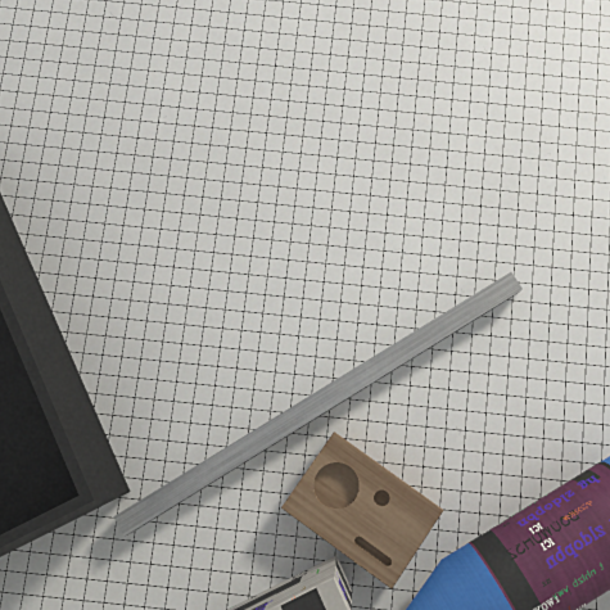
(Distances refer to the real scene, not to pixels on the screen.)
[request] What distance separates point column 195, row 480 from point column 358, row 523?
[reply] Around 0.087 meters.
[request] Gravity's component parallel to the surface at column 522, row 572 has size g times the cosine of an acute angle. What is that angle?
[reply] Around 73 degrees.
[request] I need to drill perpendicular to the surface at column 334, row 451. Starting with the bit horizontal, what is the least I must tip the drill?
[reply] Around 90 degrees.
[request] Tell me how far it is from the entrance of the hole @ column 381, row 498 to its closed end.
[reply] Around 0.004 meters.
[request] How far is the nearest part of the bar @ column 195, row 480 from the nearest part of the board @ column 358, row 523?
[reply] Around 0.011 meters.
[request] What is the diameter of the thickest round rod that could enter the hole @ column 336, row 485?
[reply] Around 0.023 meters.
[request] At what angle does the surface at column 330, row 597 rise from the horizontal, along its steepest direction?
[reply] Around 0 degrees.
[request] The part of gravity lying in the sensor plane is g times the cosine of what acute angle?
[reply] Around 79 degrees.
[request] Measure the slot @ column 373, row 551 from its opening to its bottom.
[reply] Around 0.004 meters.
